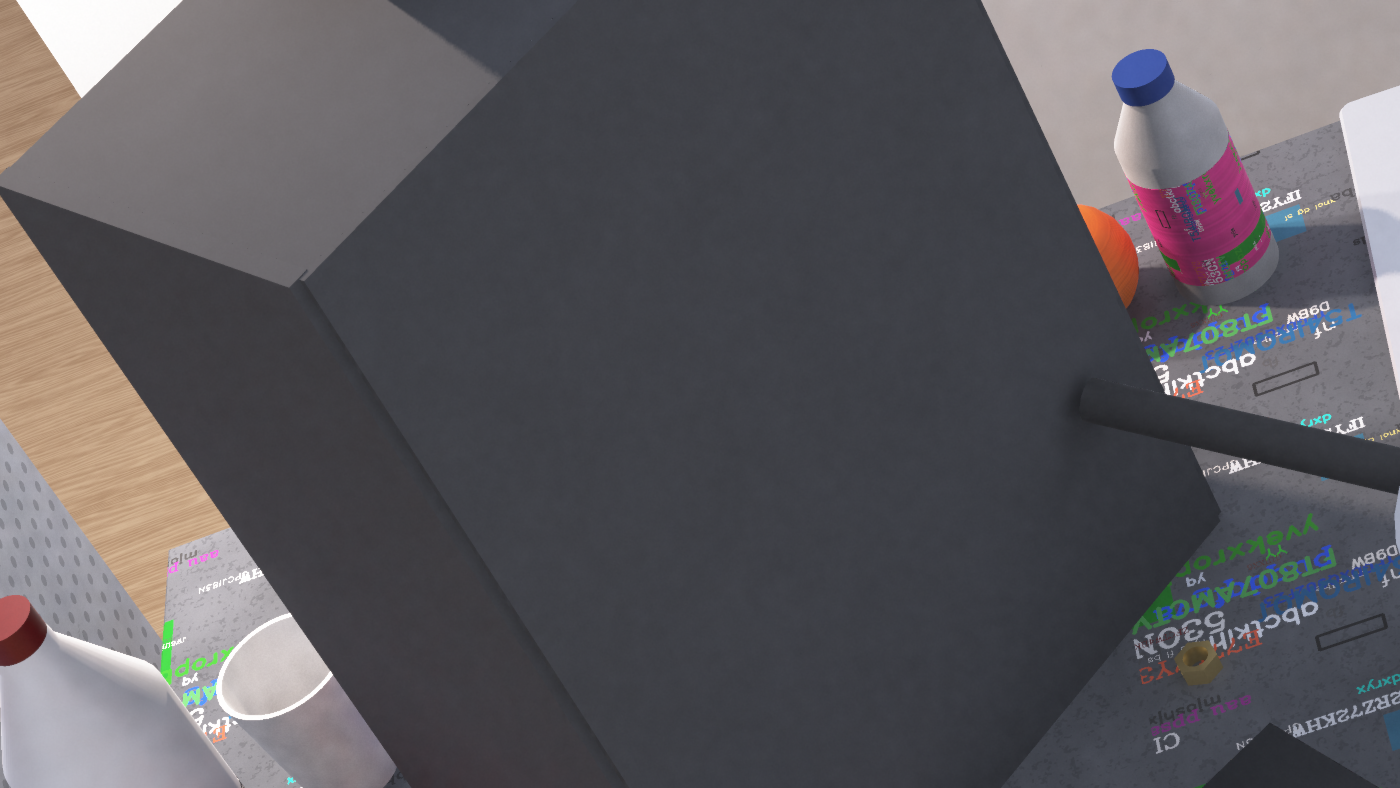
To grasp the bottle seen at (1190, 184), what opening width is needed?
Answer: 0.06 m
